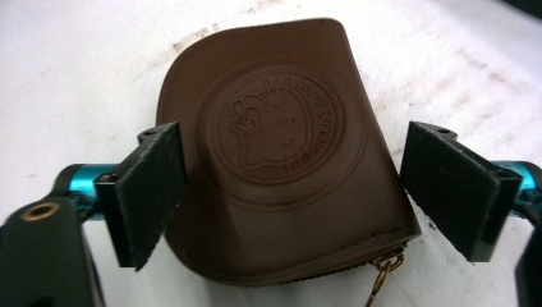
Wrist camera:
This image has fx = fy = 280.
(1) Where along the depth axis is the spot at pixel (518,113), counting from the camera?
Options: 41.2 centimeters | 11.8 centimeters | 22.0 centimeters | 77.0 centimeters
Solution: 11.8 centimeters
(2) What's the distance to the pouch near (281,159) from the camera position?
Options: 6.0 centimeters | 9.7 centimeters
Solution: 9.7 centimeters
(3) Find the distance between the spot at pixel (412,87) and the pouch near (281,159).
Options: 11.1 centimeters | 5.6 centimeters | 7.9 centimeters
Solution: 7.9 centimeters
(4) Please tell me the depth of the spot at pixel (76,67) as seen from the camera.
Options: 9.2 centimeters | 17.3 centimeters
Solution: 17.3 centimeters
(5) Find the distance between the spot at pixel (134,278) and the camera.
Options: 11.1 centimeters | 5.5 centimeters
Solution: 11.1 centimeters
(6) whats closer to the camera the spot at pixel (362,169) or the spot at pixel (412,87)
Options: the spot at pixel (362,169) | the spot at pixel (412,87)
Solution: the spot at pixel (362,169)
